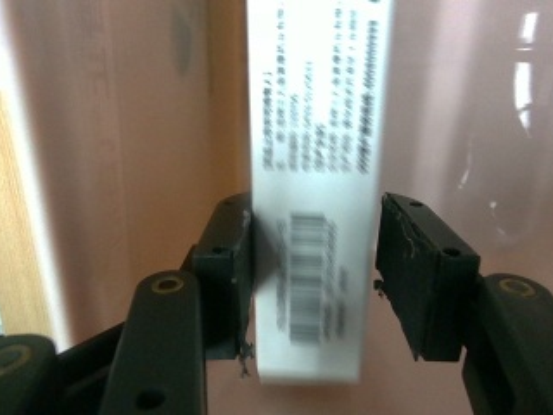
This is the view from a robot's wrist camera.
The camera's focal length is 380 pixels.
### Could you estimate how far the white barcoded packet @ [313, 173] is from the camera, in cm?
~9.6 cm

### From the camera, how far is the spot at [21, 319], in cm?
~23.6 cm

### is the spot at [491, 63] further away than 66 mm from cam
yes

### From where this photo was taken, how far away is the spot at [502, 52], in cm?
~15.6 cm

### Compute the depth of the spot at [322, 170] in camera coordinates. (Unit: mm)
~95 mm

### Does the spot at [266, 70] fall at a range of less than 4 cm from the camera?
no

